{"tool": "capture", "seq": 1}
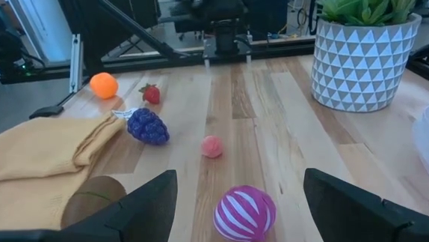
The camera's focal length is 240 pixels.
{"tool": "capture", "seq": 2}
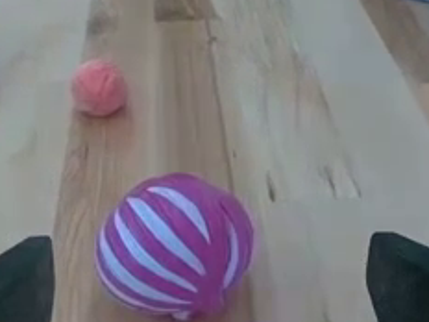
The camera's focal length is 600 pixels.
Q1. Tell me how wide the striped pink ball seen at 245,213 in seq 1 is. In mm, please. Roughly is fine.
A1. Approx. 47 mm

